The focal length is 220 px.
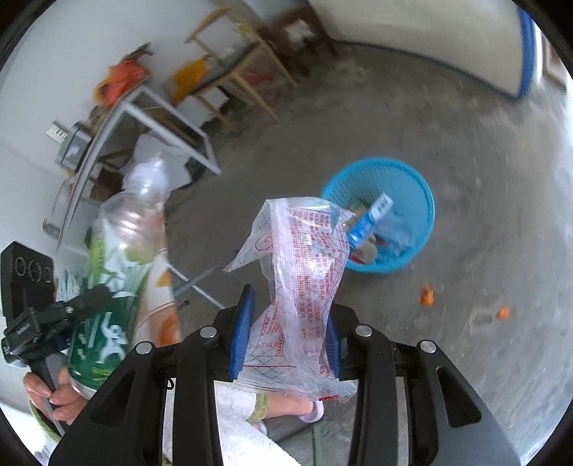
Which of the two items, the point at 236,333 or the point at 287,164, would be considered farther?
the point at 287,164

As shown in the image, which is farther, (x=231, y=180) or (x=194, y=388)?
(x=231, y=180)

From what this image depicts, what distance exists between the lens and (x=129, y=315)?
135 mm

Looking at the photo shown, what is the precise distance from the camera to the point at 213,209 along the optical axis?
1107 mm

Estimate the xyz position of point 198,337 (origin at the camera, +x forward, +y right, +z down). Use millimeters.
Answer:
(72, -32, 38)

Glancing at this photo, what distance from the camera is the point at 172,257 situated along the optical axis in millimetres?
1191

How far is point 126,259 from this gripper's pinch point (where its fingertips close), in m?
0.14

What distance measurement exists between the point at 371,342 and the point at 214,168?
4.244 ft

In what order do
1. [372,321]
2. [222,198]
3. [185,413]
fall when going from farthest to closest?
[222,198] → [372,321] → [185,413]

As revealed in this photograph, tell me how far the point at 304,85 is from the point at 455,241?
1.17 metres

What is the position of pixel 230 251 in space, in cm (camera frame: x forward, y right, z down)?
(91.5, -22.8, 6.3)

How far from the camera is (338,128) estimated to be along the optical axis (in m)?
0.83

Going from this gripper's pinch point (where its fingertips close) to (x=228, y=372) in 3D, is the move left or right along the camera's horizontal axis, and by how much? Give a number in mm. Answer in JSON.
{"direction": "left", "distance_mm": 20}

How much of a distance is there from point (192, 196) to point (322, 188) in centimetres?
90.3

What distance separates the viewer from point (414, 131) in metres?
0.63

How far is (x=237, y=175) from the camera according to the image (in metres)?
1.09

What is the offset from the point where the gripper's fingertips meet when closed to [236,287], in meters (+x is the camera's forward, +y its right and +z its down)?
(0.684, -0.181, 0.156)

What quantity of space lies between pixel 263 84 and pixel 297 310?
62.27 inches

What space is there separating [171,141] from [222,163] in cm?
36.3

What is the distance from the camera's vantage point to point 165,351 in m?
0.06

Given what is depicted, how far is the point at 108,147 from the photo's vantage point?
5.279 ft

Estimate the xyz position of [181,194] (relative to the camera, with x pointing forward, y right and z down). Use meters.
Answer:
(1.415, -0.724, -0.299)

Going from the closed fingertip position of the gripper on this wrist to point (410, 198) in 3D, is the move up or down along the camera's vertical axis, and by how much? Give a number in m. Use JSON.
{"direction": "up", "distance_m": 0.118}

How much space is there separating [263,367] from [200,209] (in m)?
1.21

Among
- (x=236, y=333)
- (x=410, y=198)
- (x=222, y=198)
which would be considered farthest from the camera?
(x=222, y=198)

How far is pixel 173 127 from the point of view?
1.44 metres

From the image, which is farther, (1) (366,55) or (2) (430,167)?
(1) (366,55)
